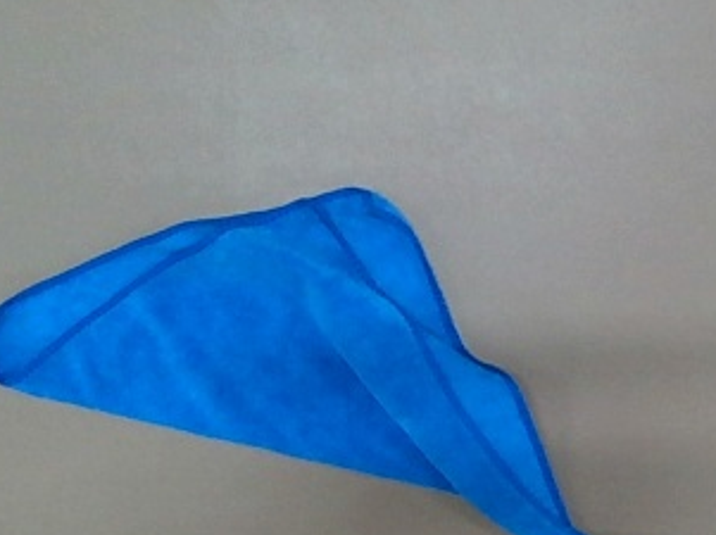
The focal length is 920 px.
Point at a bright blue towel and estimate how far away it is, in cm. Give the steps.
Location: (289, 331)
Endpoints: (308, 457), (387, 200)
Apparent size = sqrt((387 - 308)^2 + (457 - 200)^2) = 269 px
Physical size ≈ 16.2 cm
Depth = focal length * physical size / apparent size = 920 * 16.2 / 269 = 55.4 cm
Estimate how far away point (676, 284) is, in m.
0.555
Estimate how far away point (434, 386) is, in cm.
52.8
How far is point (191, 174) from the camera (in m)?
0.543
